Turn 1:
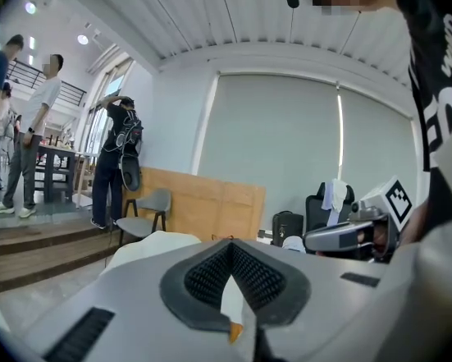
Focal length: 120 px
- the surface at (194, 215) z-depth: 130 cm.
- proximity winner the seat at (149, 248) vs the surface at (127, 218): The seat at (149, 248).
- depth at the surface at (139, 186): 137 cm.
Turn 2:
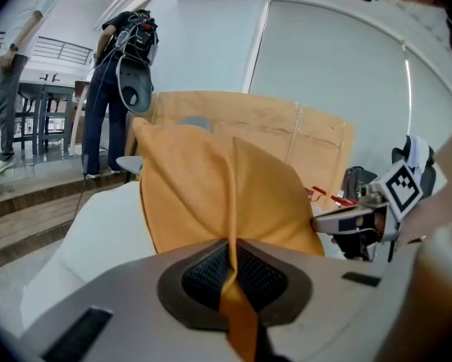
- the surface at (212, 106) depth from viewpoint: 83 cm.
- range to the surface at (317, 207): 50 cm.
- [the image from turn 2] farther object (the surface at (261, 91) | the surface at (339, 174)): The surface at (261, 91).
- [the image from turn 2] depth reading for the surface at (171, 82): 94 cm.
